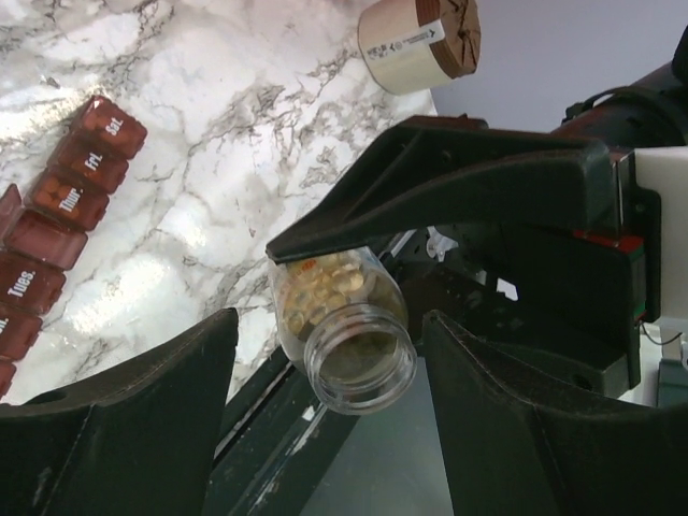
> Tell me the gap between the fingertips and the bottle located at (340, 306). [inches]
0.2 in.
